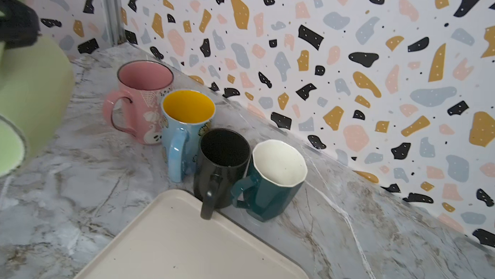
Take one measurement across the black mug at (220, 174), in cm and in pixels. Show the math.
True size: about 12.2 cm
Edge pixels: (215, 208), (228, 129)
Size in the image = sqrt((228 - 215)^2 + (208 - 129)^2) = 80 px
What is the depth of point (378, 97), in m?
0.47
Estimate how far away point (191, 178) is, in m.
0.43
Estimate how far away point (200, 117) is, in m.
0.42
